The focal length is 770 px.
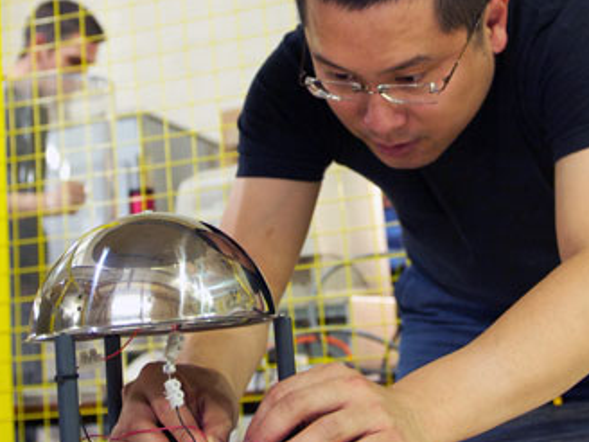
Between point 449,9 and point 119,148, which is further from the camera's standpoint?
point 119,148

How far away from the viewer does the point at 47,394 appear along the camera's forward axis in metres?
2.01

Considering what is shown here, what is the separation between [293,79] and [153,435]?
68 cm

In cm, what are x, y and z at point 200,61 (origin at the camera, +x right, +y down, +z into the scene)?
(-54, -90, 442)

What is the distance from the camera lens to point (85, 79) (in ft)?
6.98

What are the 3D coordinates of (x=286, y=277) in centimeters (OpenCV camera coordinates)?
(-1, 9, 122)

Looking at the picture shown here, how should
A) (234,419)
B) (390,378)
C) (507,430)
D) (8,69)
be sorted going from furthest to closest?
(8,69) > (390,378) > (507,430) > (234,419)

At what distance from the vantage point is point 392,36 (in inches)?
32.2

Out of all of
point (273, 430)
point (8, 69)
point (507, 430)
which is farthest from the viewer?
point (8, 69)

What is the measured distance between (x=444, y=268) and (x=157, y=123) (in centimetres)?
113

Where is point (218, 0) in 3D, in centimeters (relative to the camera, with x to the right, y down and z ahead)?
(-39, -111, 395)

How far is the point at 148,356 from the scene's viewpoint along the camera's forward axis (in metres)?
2.02

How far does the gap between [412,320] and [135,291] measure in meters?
1.00

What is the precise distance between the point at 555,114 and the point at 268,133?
1.45 feet

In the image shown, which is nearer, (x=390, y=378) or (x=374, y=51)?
(x=374, y=51)

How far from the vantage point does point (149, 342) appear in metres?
2.11

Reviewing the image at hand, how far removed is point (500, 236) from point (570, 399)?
1.15 ft

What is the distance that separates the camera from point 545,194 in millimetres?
1161

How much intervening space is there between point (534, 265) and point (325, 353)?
2.75 ft

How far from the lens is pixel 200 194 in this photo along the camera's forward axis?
2023mm

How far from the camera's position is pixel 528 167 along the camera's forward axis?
1133mm

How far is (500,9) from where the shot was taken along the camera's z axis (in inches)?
39.6

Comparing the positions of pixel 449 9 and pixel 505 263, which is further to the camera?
pixel 505 263
